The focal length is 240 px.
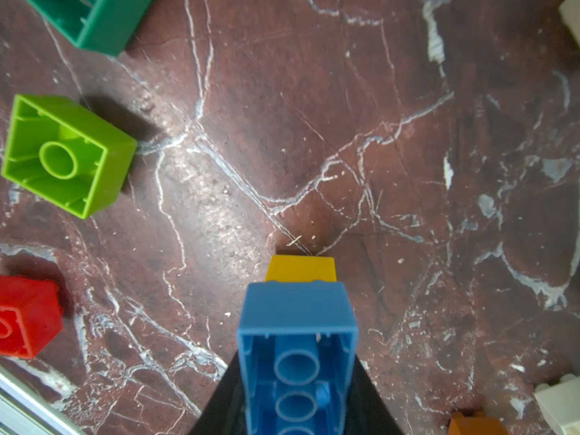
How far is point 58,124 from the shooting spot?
9.9cm

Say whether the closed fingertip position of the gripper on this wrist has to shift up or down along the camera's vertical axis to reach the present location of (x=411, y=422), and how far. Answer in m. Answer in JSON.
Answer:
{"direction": "down", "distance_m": 0.092}

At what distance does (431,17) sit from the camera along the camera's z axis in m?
0.092

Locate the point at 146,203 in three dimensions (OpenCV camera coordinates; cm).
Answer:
(-7.1, -0.7, 12.2)

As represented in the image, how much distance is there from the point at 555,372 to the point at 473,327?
74mm

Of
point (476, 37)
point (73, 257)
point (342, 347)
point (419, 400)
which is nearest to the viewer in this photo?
point (342, 347)

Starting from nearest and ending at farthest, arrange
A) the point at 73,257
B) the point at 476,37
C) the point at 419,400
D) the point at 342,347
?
the point at 342,347
the point at 476,37
the point at 73,257
the point at 419,400

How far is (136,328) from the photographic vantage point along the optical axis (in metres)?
0.153

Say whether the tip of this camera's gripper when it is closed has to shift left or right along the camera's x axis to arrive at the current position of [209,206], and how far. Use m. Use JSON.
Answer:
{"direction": "left", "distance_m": 0.042}

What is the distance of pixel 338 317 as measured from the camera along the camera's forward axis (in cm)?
6.8

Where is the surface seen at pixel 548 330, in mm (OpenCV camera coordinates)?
(158, 64, 147)

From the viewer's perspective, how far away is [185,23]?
9.4 centimetres

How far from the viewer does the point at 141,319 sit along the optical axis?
15.1 centimetres

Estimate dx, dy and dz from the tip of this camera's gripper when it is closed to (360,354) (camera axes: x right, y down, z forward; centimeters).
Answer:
(4.3, 3.3, 6.2)

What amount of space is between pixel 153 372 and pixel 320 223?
0.149m

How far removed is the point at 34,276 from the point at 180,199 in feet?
0.328

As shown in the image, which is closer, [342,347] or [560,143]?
[342,347]

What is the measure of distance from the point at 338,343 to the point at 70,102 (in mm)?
131

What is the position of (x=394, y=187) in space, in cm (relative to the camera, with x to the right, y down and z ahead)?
(5.0, -1.4, 11.7)

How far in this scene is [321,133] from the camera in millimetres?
108

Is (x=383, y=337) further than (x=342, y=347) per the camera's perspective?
Yes

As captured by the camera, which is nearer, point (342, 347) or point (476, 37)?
point (342, 347)

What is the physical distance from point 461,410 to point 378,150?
191mm

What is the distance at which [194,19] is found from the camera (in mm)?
94

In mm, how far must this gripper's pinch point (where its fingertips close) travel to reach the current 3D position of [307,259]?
40

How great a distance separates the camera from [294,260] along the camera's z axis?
12.2 centimetres

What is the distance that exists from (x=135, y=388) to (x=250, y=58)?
0.208 m
